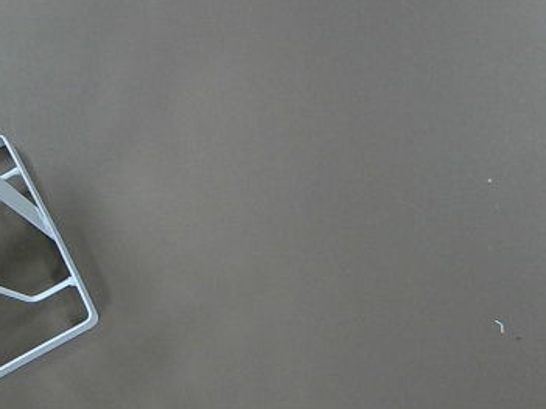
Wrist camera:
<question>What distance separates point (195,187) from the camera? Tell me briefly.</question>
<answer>I'd say 17.3 in.</answer>
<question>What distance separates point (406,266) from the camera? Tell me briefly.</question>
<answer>I'd say 16.6 in.</answer>
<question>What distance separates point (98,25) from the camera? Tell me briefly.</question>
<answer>I'd say 18.5 in.</answer>
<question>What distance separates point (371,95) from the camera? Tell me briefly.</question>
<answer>I'd say 17.8 in.</answer>
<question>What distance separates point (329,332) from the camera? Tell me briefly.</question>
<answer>I'd say 16.2 in.</answer>
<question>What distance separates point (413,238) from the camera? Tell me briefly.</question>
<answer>I'd say 16.8 in.</answer>
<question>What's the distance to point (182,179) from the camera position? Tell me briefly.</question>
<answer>About 17.3 in from the camera.</answer>
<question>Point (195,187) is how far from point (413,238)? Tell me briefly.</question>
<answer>The distance is about 5.3 in.</answer>
